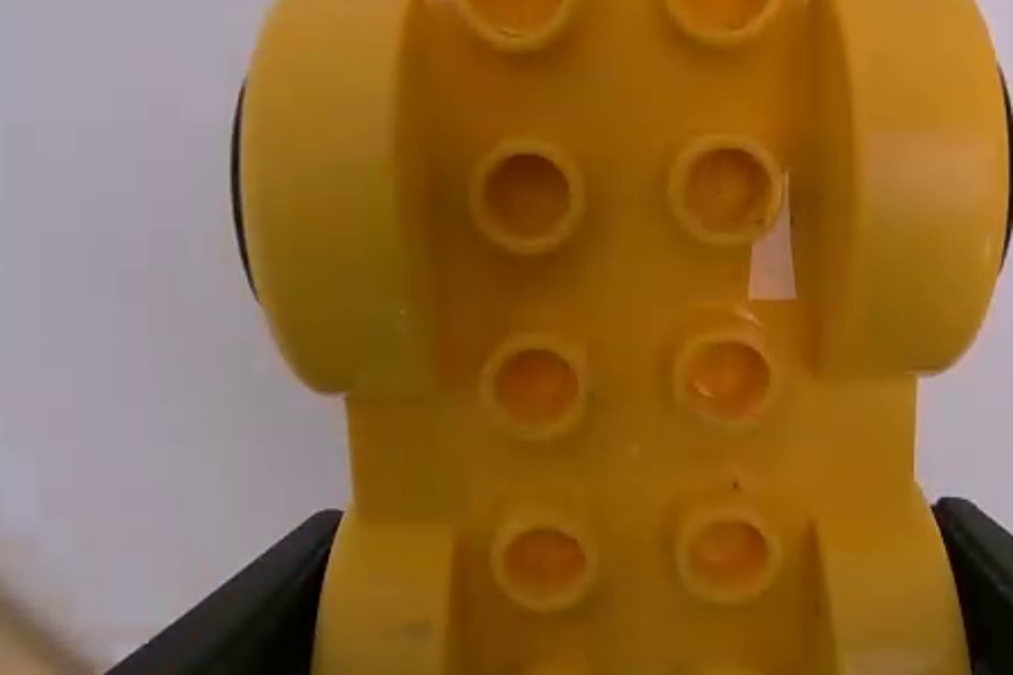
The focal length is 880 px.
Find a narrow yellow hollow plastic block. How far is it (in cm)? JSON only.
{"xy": [640, 543], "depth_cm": 8.0}
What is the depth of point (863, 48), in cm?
6.7
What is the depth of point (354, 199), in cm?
6.5
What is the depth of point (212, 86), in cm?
23.1
